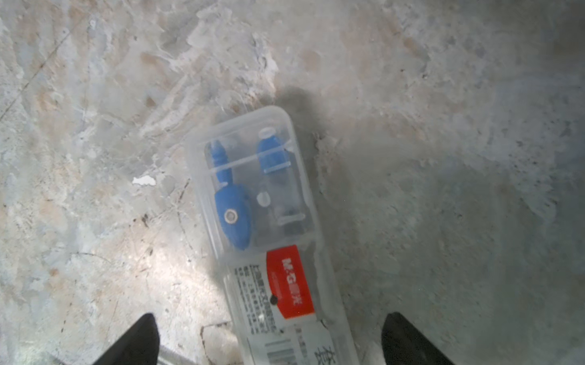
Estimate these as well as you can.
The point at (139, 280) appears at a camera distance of 12cm.
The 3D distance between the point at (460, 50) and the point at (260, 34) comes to 8cm.
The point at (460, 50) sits 11cm from the camera.
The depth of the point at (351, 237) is 12cm.
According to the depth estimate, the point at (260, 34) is 11cm from the camera.
